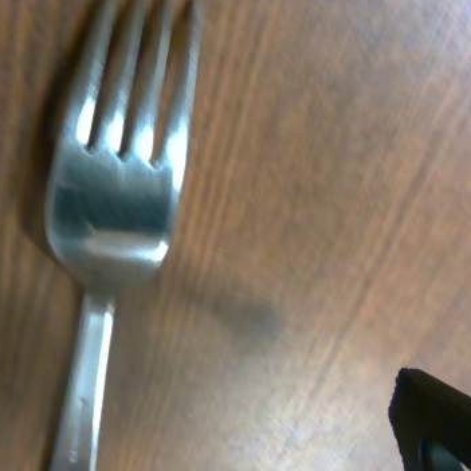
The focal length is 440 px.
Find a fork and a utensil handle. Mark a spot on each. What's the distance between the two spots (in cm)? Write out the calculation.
Fork: pixel (114, 187), depth ≈ 9.3 cm
Utensil handle: pixel (75, 448), depth ≈ 15.4 cm
Gap across the image ≈ 9.0 cm
Depth gap = 15.4 - 9.3 = 6.1 cm
Straight-line distance = √(gap across the image² + depth gap²) = √(9.0² + 6.1²) = 10.9 cm
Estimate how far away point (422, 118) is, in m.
0.097
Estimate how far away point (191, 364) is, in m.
0.133
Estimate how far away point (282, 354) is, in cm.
13.1
